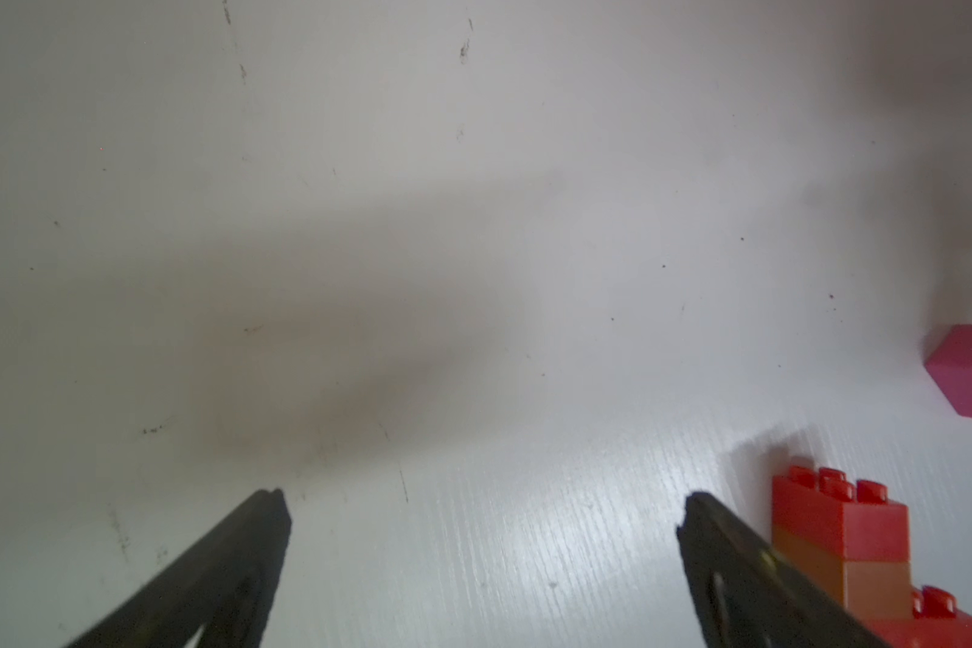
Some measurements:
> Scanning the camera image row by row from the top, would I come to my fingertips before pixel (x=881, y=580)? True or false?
True.
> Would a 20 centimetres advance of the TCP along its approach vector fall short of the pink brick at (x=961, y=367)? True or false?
false
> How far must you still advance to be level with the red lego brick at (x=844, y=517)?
0.039 metres along the approach axis.
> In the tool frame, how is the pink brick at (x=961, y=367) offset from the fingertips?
It's 0.232 metres right, 0.036 metres down and 0.096 metres forward.
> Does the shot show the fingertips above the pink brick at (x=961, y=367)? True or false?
False.
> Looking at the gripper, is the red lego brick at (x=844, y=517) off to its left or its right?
Right, I think.
